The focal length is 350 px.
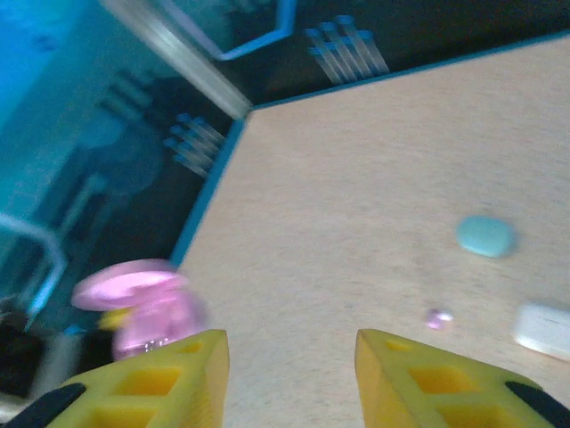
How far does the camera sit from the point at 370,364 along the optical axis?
7.7 cm

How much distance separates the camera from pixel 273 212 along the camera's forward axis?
679 mm

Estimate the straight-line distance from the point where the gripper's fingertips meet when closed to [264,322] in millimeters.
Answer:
495

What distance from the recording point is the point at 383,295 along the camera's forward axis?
0.459m

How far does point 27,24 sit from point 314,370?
77.9cm

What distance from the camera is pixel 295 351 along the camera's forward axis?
0.505 m

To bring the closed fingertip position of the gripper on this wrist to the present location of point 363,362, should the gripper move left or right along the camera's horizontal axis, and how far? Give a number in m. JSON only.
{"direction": "right", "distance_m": 0.017}

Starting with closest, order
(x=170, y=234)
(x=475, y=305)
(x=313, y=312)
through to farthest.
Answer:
(x=475, y=305), (x=313, y=312), (x=170, y=234)

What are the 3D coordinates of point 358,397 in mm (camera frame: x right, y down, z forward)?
(87, 217, 419)

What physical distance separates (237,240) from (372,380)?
0.648 metres

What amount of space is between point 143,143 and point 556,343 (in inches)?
31.82

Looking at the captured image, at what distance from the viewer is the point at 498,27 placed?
20.24 inches

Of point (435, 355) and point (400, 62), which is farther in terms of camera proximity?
point (400, 62)

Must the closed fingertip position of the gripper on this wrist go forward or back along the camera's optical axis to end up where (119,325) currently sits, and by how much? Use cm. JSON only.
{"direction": "forward", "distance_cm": 12.4}

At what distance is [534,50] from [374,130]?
0.801ft

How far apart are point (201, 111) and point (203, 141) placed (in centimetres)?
7.5

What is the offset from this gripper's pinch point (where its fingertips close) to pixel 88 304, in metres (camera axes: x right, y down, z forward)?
(-0.118, 0.017, 0.111)

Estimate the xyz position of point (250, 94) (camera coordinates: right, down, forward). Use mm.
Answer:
(-96, -329, 934)

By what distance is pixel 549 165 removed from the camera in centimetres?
40.3

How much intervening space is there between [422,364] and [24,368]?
0.742ft

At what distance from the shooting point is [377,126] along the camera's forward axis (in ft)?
1.992

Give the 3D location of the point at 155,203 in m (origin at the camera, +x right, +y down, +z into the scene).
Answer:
(-0.313, -0.033, 0.832)

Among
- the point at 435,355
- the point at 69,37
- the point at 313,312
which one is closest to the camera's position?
the point at 435,355

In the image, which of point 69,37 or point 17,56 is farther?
point 69,37

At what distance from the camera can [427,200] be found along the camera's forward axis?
1.582 feet

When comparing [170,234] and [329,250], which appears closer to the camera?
[329,250]

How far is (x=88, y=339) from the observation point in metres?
0.240
